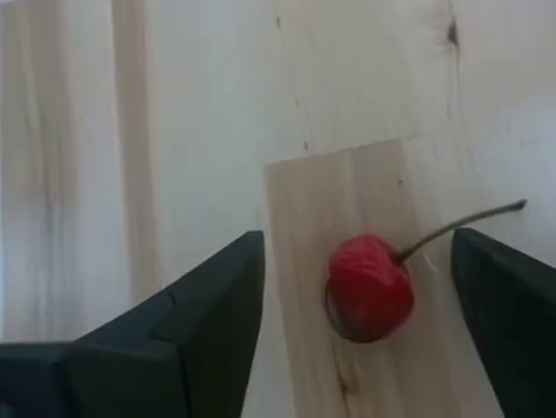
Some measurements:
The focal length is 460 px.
In the tool frame, the small red cherry at (367,285) is offset from the fingertips by 0 mm to the right, 1 mm down and 15 mm back.
